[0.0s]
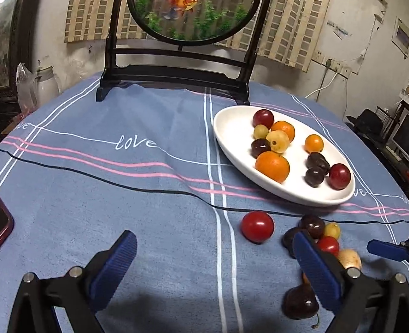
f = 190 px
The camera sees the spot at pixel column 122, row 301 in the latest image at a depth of 11.2 centimeters.
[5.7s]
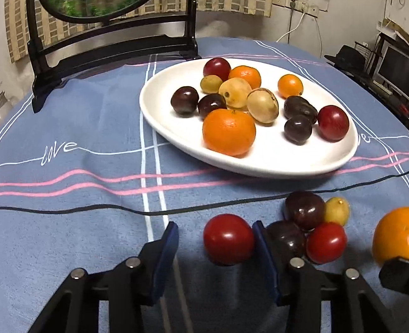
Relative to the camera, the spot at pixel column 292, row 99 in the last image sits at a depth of 20.4 centimeters.
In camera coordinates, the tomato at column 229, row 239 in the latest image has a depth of 9.8 centimeters.
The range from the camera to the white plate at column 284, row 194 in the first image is 20.1 centimeters.
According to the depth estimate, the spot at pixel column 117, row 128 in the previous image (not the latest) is 28.5 centimeters from the camera.
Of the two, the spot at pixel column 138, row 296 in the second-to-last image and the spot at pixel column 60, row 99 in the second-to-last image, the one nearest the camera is the spot at pixel column 138, row 296 in the second-to-last image.
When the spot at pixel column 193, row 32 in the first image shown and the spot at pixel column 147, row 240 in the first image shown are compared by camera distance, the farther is the spot at pixel column 193, row 32 in the first image shown.
